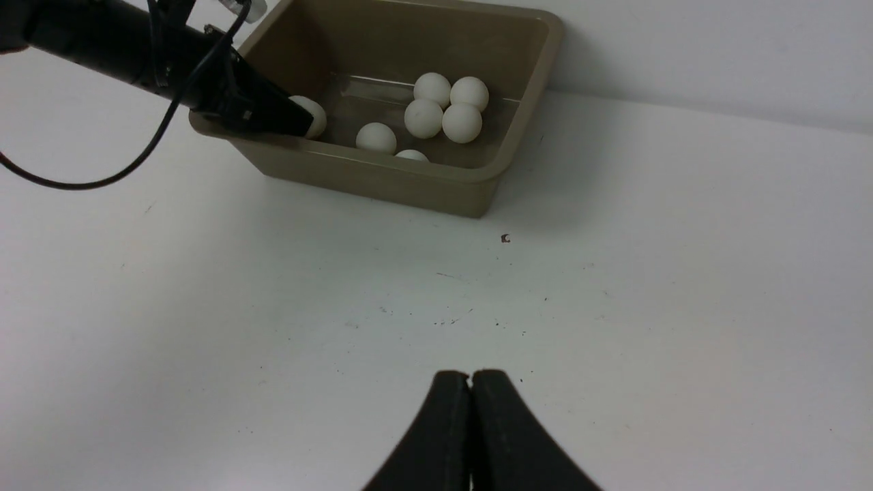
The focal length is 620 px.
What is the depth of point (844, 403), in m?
0.44
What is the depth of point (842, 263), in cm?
50.7
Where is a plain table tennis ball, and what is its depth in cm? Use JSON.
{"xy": [432, 89], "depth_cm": 63.6}
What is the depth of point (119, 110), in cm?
74.1
